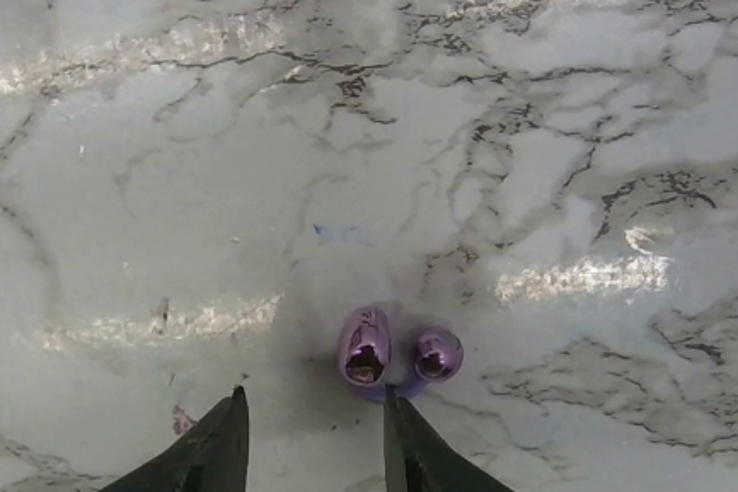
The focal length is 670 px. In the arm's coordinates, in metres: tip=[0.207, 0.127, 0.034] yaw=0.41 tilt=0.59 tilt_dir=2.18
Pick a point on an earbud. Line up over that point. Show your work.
Earbud: at (365, 332)
Going straight down, the gripper lands at: (329, 378)
Error right in the image ~ 0.010 m
Error up in the image ~ 0.016 m
Image right, in the arm's axes = (cos(yaw), sin(yaw)) = (cos(0.41), sin(0.41)) = (0.917, 0.399)
Image up, in the arm's axes = (-sin(yaw), cos(yaw)) = (-0.399, 0.917)
Move = error right * image right + error up * image up = 0.010 * (0.917, 0.399) + 0.016 * (-0.399, 0.917) = (0.003, 0.019) m
New position = tip + move = (0.207, 0.127) + (0.003, 0.019) = (0.210, 0.146) m
Length of the move = sqrt(0.003**2 + 0.019**2) = 0.019 m
Lined up before moving (within 0.02 m)? 0.019 < 0.02, so yes
